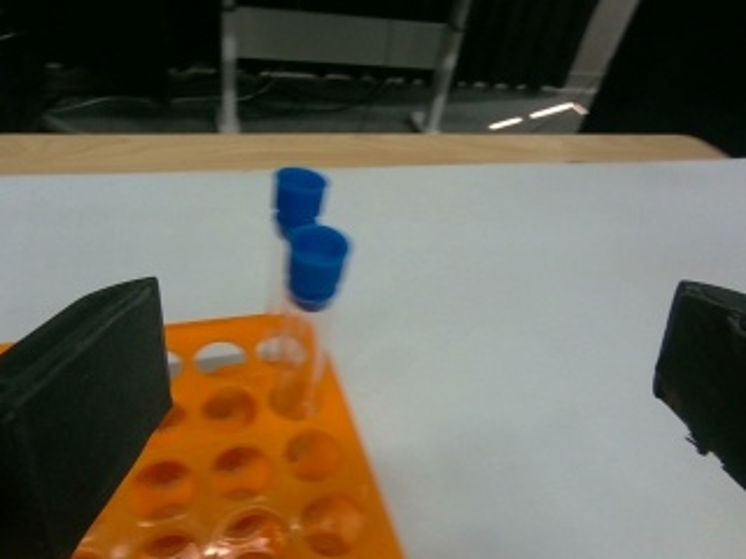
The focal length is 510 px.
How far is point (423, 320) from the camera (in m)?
0.286
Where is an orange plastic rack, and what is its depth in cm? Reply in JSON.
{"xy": [248, 485], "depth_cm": 15.1}
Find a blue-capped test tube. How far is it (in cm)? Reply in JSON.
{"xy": [320, 245], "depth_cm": 13.2}
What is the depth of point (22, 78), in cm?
143.2
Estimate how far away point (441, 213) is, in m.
0.374
